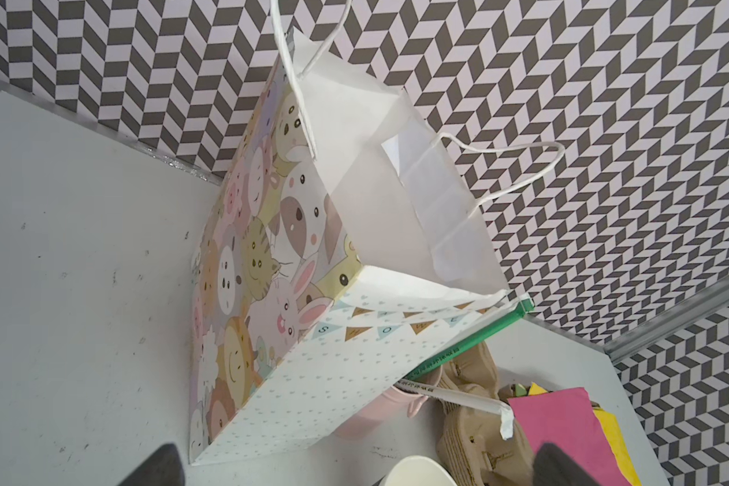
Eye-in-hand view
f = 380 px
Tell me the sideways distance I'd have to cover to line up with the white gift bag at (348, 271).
From here, 2 mm to the right.
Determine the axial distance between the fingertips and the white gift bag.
The white gift bag is 88 mm ahead.
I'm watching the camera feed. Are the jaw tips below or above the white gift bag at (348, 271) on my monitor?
The jaw tips appear below the white gift bag at (348, 271) in the camera image.
